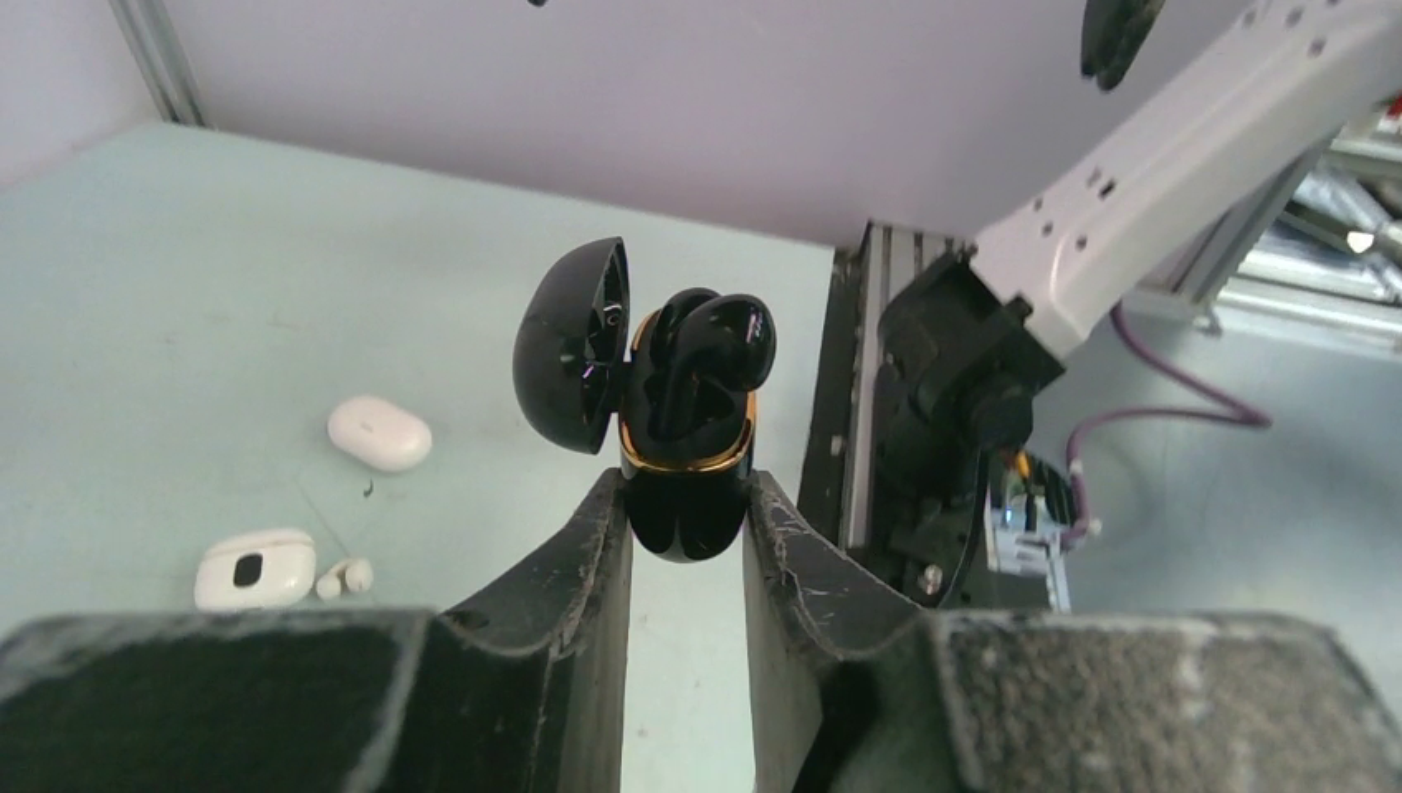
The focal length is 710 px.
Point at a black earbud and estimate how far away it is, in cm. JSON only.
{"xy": [718, 351], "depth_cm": 11.2}
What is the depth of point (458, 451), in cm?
44.7
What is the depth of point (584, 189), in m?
0.727
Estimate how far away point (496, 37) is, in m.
0.640
